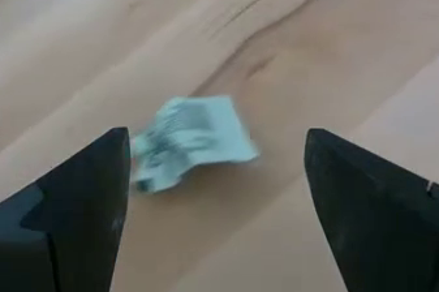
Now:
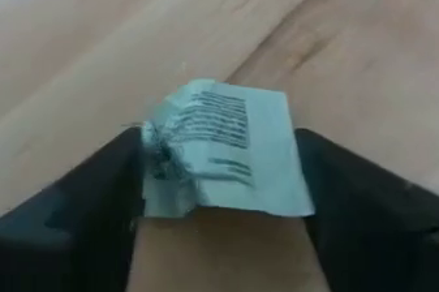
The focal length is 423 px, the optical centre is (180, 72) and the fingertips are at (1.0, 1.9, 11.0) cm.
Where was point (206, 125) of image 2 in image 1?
[183, 121]
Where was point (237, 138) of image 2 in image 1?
[204, 126]
